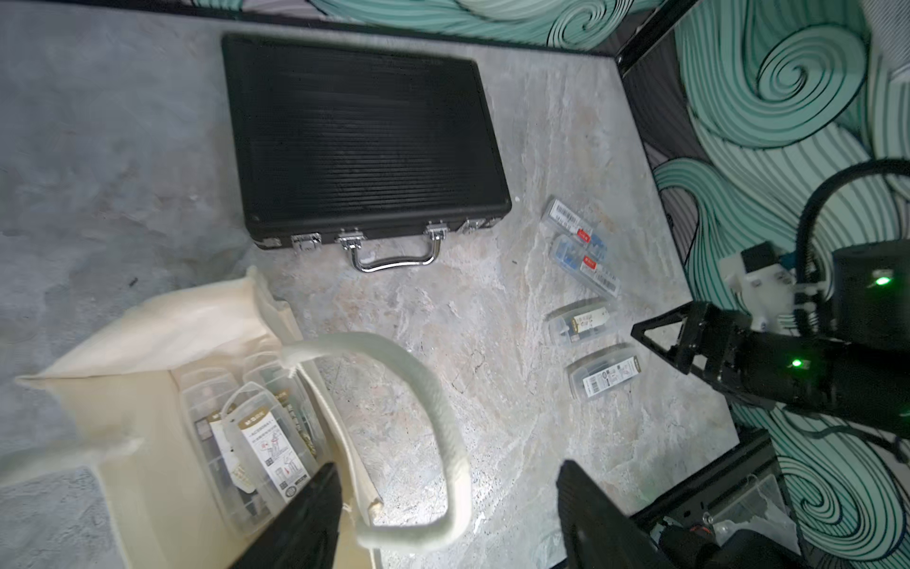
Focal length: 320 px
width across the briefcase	30 centimetres.
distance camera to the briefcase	36 centimetres.
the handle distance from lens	13 centimetres.
